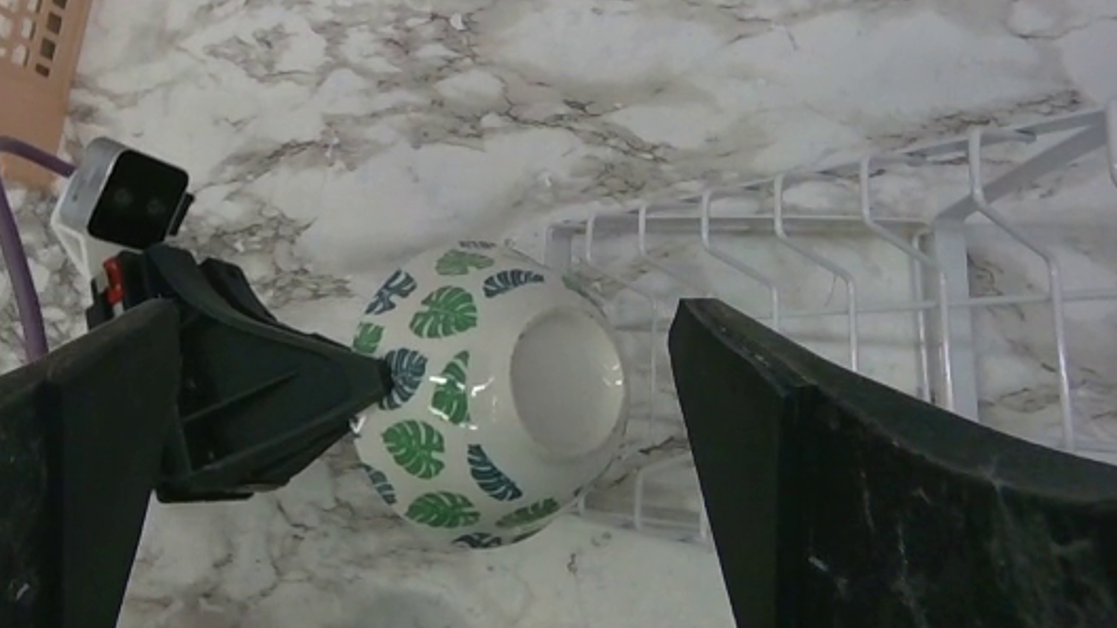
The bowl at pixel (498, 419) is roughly 8.9 centimetres across.
